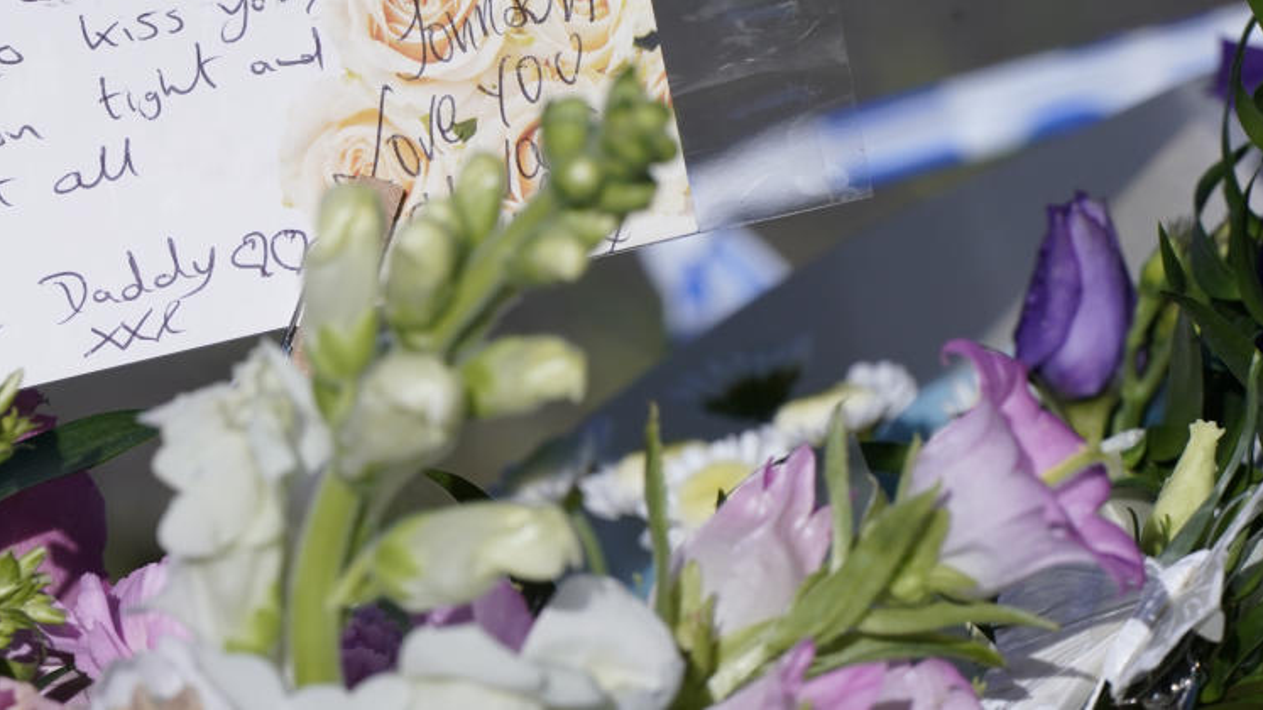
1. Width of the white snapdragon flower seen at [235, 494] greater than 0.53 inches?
Yes
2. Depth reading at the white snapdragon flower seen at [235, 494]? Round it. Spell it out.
Ten inches
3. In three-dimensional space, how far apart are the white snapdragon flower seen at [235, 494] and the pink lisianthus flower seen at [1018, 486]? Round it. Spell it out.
Four inches
